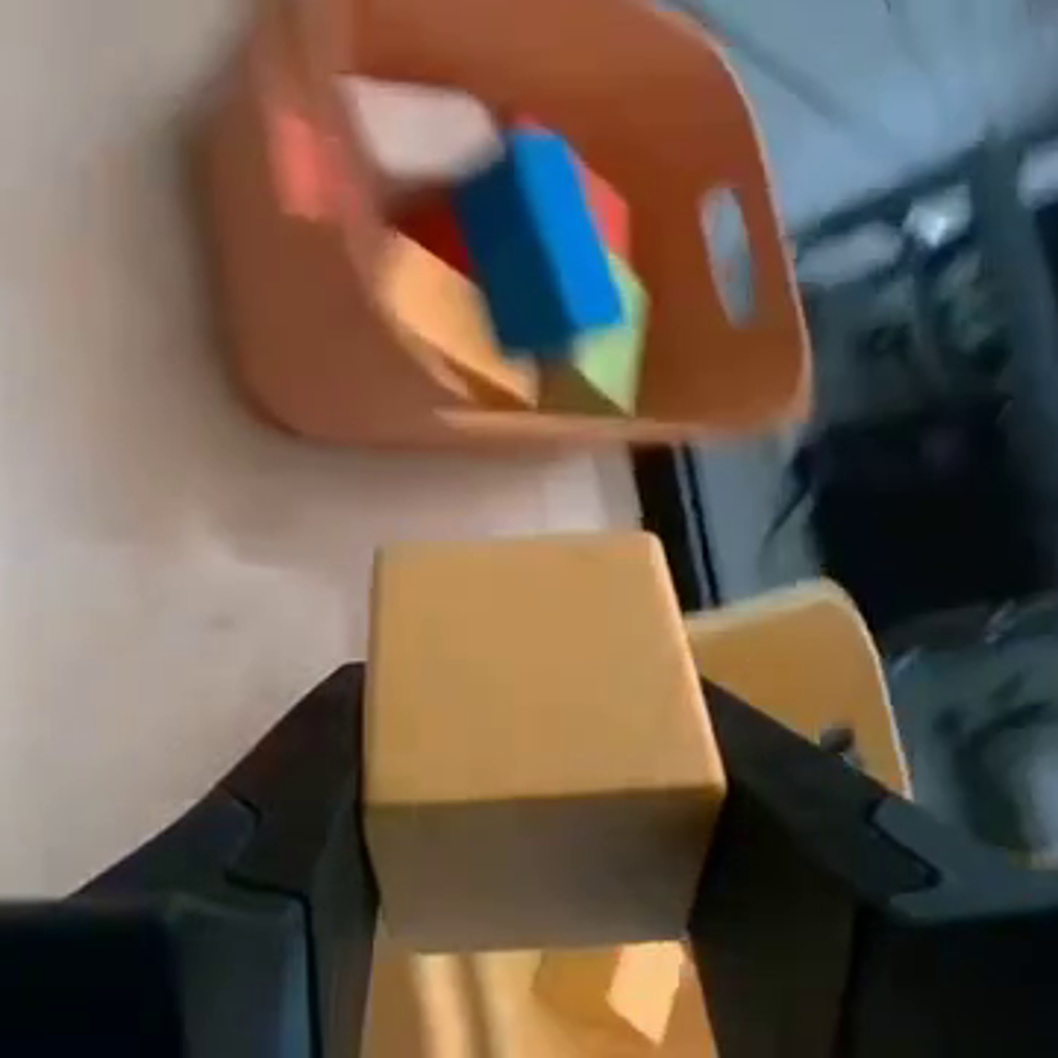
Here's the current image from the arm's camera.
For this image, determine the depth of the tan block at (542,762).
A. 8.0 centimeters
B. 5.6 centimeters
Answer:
A
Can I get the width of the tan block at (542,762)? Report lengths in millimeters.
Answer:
30 millimeters
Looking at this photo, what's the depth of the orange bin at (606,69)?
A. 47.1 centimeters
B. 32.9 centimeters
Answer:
B
